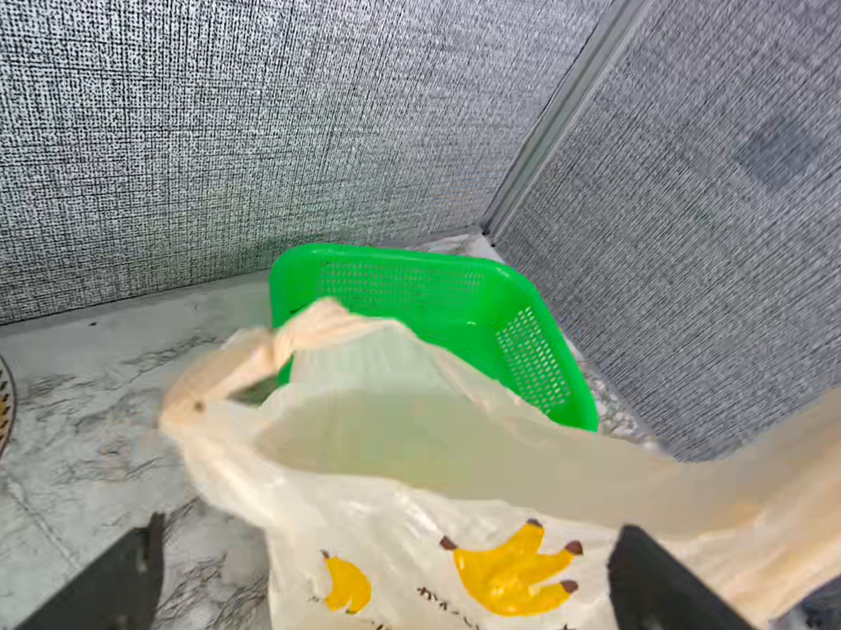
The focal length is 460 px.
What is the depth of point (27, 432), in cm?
41.1
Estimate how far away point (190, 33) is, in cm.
40.2
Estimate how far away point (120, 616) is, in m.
0.080
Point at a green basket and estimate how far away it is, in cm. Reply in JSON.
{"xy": [464, 302], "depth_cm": 66.8}
